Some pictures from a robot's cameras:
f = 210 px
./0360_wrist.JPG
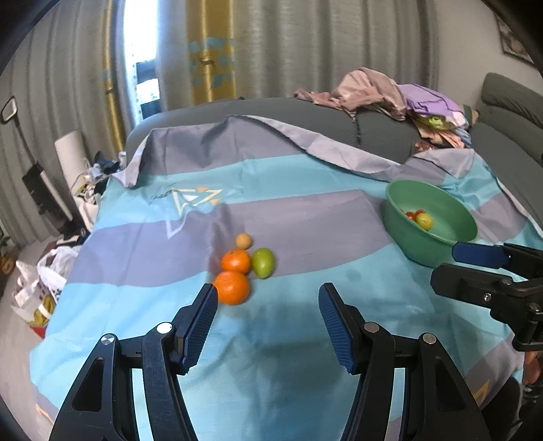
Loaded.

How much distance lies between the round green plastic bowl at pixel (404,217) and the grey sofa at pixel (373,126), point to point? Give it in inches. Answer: 19.0
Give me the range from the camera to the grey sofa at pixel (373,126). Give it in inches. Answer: 22.7
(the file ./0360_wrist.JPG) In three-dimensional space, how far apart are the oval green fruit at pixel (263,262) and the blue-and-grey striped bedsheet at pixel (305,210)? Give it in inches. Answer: 6.0
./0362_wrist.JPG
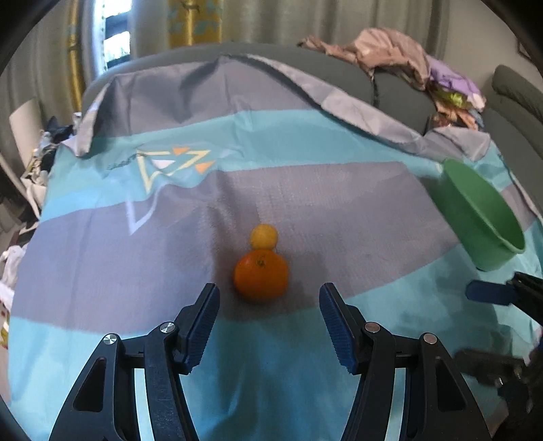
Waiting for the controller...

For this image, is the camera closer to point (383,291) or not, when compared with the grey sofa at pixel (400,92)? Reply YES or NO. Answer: YES.
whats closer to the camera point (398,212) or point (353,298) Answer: point (353,298)
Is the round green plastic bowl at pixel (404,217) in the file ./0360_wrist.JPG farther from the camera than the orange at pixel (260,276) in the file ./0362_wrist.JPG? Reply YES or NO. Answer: YES.
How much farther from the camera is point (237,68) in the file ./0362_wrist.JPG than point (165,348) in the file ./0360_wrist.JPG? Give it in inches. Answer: 10.5
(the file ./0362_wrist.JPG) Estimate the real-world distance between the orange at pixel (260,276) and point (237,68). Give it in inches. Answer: 16.4
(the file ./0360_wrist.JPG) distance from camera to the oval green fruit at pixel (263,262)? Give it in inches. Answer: 11.1
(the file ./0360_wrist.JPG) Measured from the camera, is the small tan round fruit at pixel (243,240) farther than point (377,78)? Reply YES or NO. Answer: NO.
